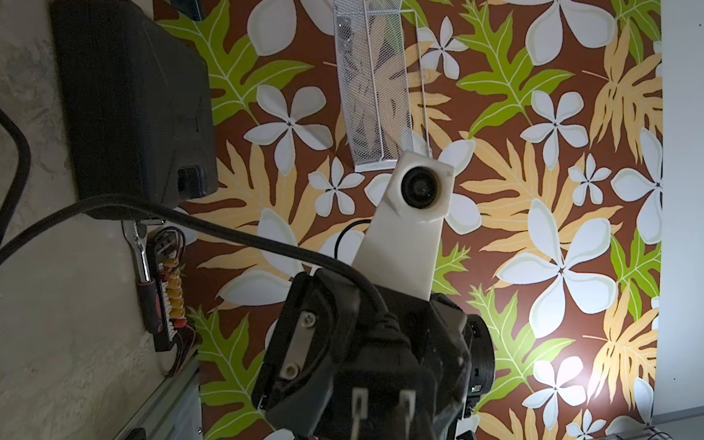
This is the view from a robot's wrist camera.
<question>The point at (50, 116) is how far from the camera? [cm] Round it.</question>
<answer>about 36 centimeters</answer>
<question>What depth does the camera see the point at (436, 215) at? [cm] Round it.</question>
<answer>about 20 centimeters</answer>
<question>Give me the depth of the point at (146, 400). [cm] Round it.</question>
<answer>about 51 centimeters</answer>
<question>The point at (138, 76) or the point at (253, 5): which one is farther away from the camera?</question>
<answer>the point at (253, 5)</answer>
